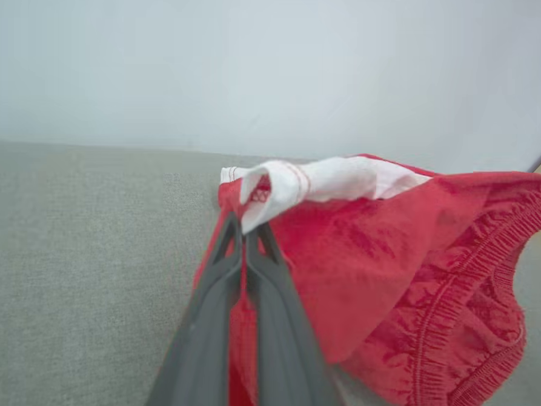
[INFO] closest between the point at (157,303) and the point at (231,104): the point at (157,303)
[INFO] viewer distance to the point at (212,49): 459 millimetres
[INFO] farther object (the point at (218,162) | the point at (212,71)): the point at (212,71)
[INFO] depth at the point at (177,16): 407 millimetres
